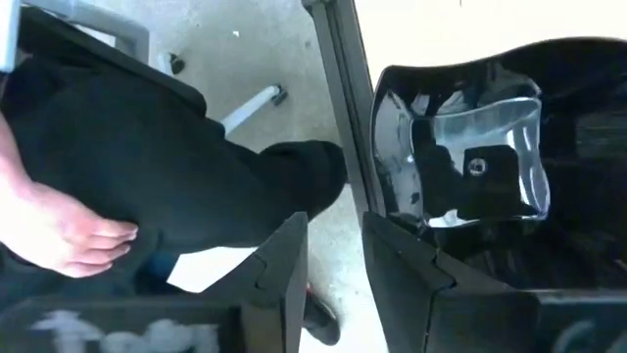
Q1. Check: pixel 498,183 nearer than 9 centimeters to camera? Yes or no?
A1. No

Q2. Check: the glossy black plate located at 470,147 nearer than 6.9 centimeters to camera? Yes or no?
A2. No

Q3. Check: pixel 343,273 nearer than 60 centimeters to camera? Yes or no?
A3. No

